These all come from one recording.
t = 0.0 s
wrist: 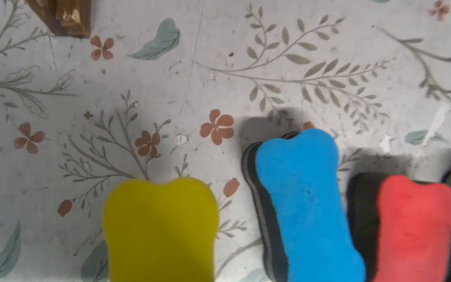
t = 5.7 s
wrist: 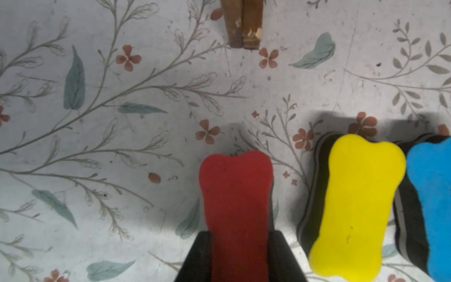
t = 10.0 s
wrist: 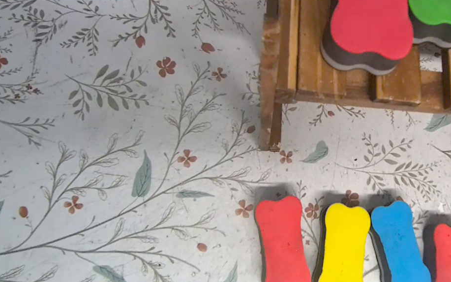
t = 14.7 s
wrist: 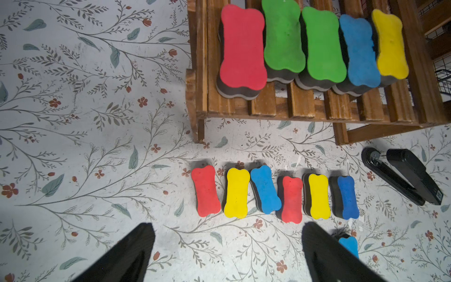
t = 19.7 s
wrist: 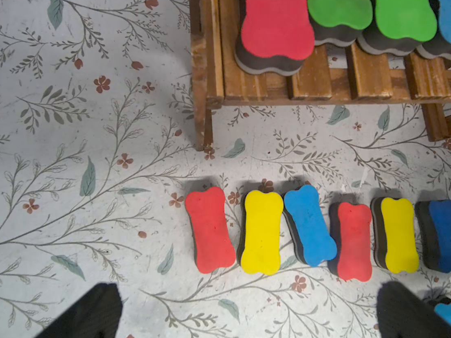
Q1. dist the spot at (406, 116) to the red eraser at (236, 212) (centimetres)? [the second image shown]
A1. 11.2

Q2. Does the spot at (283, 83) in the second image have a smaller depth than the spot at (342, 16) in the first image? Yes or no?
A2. Yes

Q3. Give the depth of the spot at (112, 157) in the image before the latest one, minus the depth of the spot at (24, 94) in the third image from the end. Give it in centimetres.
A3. -7.2

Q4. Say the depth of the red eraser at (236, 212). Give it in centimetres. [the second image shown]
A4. 9.6

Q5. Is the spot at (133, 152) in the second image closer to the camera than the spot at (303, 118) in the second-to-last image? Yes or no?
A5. Yes

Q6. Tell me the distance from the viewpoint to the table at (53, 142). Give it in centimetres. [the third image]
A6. 30.9

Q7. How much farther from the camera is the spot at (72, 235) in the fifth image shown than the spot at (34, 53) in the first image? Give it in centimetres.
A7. 15.2

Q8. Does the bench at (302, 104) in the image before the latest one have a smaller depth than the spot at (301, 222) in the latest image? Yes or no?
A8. Yes

